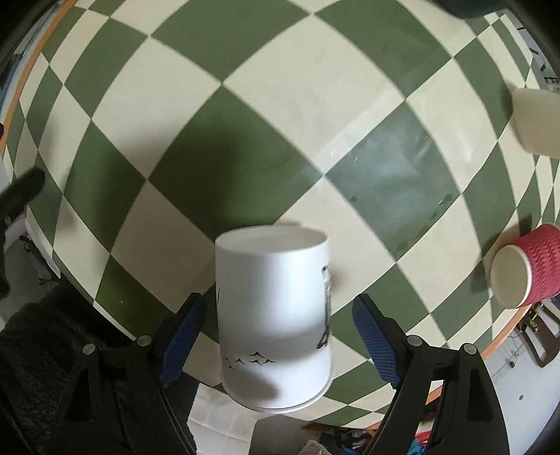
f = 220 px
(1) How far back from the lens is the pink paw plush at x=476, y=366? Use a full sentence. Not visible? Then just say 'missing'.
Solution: missing
